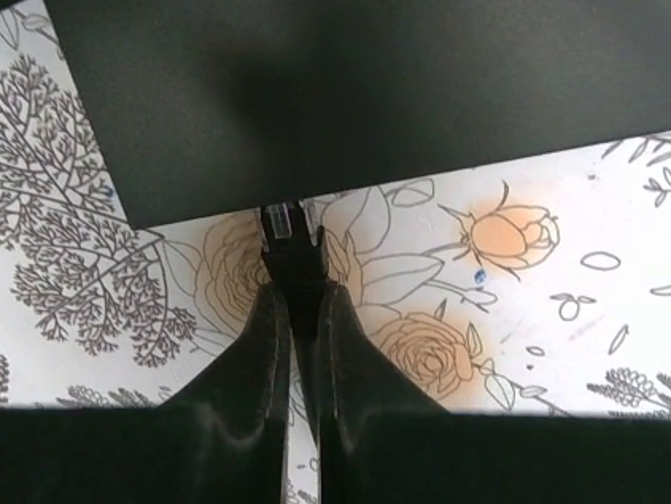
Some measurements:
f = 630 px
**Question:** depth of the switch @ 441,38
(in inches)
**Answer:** 3.9 inches

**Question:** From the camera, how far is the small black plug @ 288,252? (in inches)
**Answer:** 5.5 inches

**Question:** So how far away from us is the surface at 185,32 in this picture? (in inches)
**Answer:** 4.1 inches

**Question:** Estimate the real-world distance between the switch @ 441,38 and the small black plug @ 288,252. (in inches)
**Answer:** 2.4 inches

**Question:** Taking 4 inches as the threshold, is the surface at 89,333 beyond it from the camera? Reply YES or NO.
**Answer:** YES

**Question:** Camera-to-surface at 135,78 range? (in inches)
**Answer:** 4.3 inches

